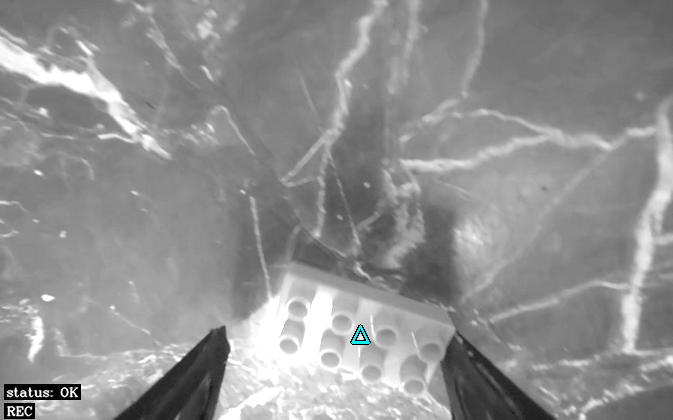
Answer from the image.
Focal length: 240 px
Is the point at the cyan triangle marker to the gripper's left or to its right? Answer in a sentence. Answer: That's right.
